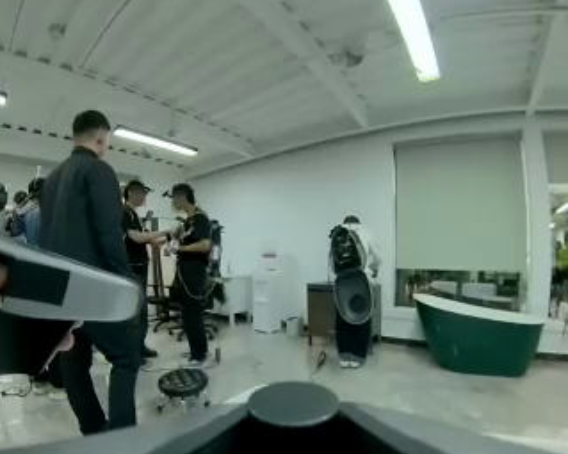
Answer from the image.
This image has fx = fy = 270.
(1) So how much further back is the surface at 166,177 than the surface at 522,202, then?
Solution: about 248 centimetres
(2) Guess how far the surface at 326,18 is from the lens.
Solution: about 188 centimetres
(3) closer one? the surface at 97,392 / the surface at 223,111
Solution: the surface at 97,392
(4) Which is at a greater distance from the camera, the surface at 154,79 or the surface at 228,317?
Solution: the surface at 228,317
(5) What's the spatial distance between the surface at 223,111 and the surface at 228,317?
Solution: about 306 centimetres
